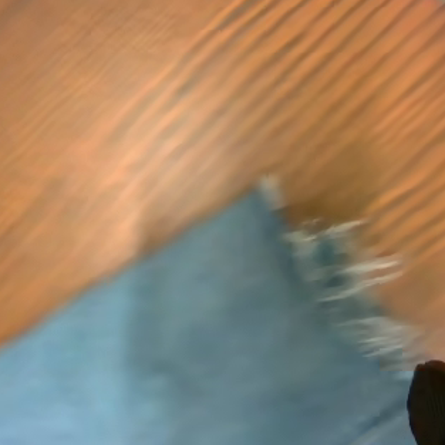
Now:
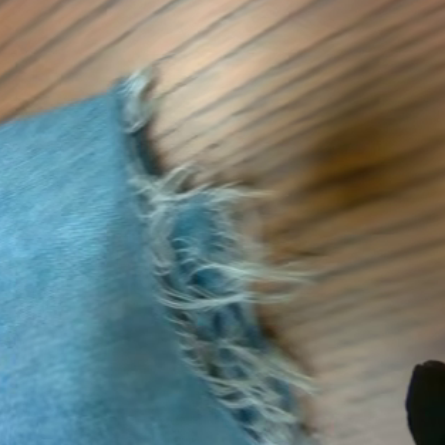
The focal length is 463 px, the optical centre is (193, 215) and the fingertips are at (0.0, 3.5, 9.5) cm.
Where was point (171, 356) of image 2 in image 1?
[329, 333]
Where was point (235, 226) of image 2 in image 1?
[348, 244]
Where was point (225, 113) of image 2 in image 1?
[321, 183]
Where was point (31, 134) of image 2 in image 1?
[210, 228]
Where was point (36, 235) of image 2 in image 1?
[227, 288]
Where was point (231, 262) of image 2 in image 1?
[352, 266]
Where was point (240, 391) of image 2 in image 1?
[378, 344]
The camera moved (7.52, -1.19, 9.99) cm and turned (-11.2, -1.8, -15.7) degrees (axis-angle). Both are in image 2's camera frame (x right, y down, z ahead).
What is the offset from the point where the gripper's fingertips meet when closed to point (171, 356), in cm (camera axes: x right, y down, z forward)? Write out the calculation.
Same point in image 1: (329, 333)
Lens distortion: small
With the camera's turn undone = (329, 333) rotated by (11.2, 1.8, 15.7) degrees = (315, 275)
Shift in x = 315 - 171 = 144 px
Pixels from centre = 315 - 193 = 122 px
Depth = (focal length × move right - pixels from centre × move ahead) / shift = (463 × 7.52 - 122 × 9.99) / 144 = (3481.76 - 1218.78) / 144 = 2262.98 / 144 = 15.7 cm
Right of the camera = (x - centre x) × depth / focal length = (171 - 193) × 15.7 / 463 = -0.7 cm
Down from the camera = (y - centre y) × depth / focal length = (356 - 215) × 15.7 / 463 = 4.8 cm
Offset = (right, down, depth) - fingertips = (-0.7, 4.8, 15.7) - (0.0, 3.5, 9.5) = (-0.7, 1.3, 6.2) cm
Between the fingers? no
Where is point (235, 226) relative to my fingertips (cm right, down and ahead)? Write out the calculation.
Same point in image 1: (348, 244)
Lens distortion: small
With the camera's turn undone = (348, 244) rotated by (11.2, 1.8, 15.7) degrees = (362, 198)
Shift in x = 362 - 235 = 127 px
Pixels from centre = 362 - 193 = 169 px
Depth = (focal length × move right - pixels from centre × move ahead) / shift = (463 × 7.52 - 169 × 9.99) / 127 = (3481.76 - 1688.31) / 127 = 1793.45 / 127 = 14.1 cm
Right of the camera = (x - centre x) × depth / focal length = (235 - 193) × 14.1 / 463 = 1.3 cm
Down from the camera = (y - centre y) × depth / focal length = (226 - 215) × 14.1 / 463 = 0.3 cm
Offset = (right, down, depth) - fingertips = (1.3, 0.3, 14.1) - (0.0, 3.5, 9.5) = (1.3, -3.2, 4.6) cm
Between the fingers? no
